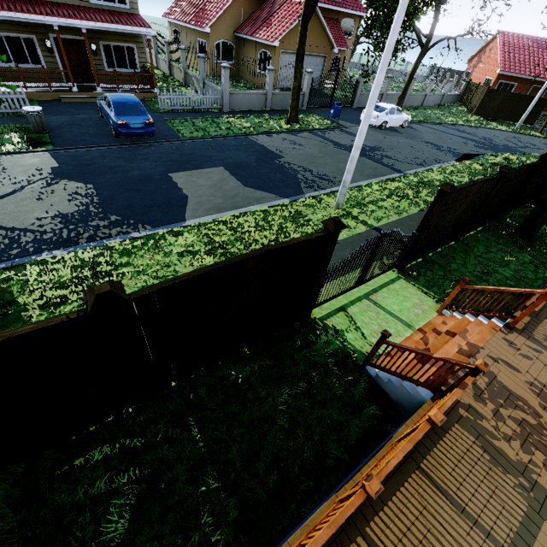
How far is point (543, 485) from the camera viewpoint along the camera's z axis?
142 inches

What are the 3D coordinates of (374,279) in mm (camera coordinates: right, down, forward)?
(2782, 176, 7512)

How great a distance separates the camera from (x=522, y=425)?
4.16 meters

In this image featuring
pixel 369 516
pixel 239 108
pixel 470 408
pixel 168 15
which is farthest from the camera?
pixel 168 15

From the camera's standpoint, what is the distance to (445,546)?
3.03 metres

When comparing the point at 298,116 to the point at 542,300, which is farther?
the point at 298,116

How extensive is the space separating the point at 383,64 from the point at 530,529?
9538 millimetres

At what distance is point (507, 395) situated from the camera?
4.49m

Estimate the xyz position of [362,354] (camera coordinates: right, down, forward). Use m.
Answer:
(1.84, 1.67, 5.64)

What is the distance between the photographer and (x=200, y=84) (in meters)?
19.3

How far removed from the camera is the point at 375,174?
1360 centimetres

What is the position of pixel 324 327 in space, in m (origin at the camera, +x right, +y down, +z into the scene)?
(1.13, 1.20, 6.07)

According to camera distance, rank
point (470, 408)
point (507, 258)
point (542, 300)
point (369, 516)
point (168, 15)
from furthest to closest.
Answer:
point (168, 15), point (507, 258), point (542, 300), point (470, 408), point (369, 516)

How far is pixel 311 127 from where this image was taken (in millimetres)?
18031

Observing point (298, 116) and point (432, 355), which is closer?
point (432, 355)

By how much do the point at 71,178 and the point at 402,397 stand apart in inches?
468

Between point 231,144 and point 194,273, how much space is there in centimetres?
1272

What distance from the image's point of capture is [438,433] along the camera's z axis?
12.8ft

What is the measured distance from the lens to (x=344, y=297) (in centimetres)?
688

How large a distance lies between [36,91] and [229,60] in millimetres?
17380

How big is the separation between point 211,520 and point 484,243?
11122mm

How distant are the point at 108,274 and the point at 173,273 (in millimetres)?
1465

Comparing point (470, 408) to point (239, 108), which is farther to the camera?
point (239, 108)
